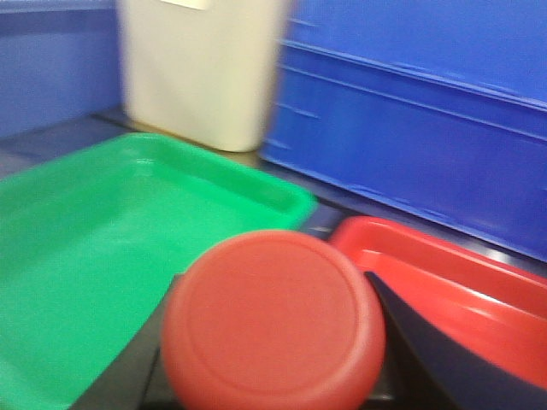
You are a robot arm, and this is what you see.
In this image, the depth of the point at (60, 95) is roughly 58.6cm.
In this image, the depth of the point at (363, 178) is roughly 53.3cm.
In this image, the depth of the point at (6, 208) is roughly 39.9cm.
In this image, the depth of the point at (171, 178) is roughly 50.9cm.
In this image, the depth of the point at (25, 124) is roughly 55.9cm.
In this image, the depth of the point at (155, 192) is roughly 47.9cm.
